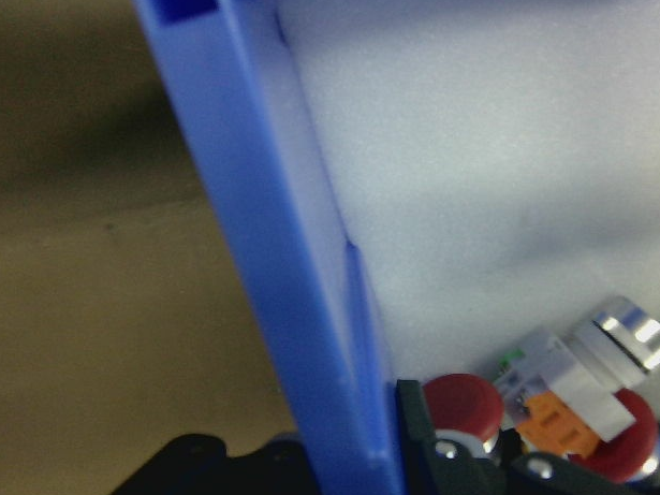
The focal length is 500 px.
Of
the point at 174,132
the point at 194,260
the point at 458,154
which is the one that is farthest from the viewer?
the point at 194,260

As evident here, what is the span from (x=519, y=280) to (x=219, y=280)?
6.39 inches

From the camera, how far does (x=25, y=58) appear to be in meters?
0.232

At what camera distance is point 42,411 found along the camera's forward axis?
0.299 metres

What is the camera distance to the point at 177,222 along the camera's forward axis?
0.880 ft

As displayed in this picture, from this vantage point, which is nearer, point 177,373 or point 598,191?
point 598,191

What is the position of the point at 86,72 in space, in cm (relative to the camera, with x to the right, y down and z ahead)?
(-11.4, -8.2, 23.5)

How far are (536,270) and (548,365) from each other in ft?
0.123

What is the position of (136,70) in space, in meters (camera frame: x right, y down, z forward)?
(-0.091, -0.084, 0.237)

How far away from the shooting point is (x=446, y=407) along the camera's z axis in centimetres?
19.0

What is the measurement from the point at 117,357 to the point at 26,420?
72 millimetres

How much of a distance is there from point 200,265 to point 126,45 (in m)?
0.116

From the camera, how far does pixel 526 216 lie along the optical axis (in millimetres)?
190

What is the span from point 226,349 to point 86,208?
0.110 metres

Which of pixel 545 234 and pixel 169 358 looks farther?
pixel 169 358

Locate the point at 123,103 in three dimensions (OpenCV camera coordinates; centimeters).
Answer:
(-9.9, -6.9, 24.2)

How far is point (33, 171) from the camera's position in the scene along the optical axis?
0.251 metres

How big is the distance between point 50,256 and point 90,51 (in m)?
0.109

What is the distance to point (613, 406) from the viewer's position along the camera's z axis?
0.611 feet

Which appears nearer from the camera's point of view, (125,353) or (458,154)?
(458,154)

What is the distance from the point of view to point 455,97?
180mm

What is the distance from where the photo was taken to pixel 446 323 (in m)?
0.202

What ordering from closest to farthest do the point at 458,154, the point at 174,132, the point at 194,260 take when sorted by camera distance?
the point at 458,154 → the point at 174,132 → the point at 194,260
